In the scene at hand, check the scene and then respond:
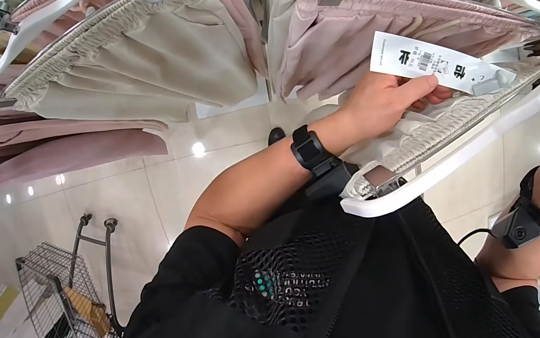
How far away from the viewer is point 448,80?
0.849ft

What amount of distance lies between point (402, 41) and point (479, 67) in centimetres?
10.0

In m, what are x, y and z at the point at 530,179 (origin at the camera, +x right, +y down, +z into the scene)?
(0.244, 0.015, 0.176)

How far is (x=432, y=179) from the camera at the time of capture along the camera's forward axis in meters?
0.167

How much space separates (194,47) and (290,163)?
22.4 cm

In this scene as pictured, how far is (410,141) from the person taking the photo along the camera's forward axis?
24.9 cm

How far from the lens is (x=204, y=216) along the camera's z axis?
1.189 ft

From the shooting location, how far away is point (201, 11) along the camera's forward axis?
0.867 ft

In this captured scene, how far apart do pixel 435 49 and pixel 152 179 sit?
163.0 cm

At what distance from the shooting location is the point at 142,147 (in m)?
0.943

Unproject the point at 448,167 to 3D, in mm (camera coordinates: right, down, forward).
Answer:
(124, 0, 165)

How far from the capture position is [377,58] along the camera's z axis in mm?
265

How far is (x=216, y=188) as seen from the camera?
37.5 cm

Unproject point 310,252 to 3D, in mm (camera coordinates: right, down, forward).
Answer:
(33, 74, 237)

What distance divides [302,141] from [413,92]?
14.0cm

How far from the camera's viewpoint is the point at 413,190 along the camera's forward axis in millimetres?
172
